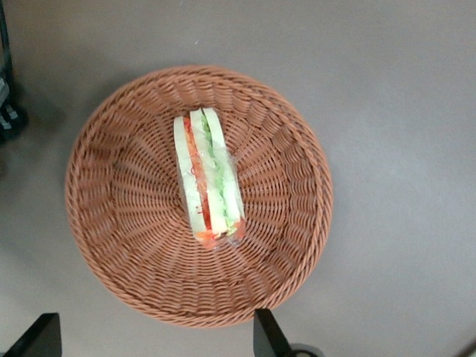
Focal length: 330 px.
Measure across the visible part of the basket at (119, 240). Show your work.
True size ≈ 28.8 cm
Edges: (83, 254), (316, 138)
Apparent size = √((316 - 83)² + (254 - 138)²) = 260 px
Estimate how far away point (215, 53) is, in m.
0.371
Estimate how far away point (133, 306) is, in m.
0.398
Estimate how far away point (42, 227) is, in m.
0.449
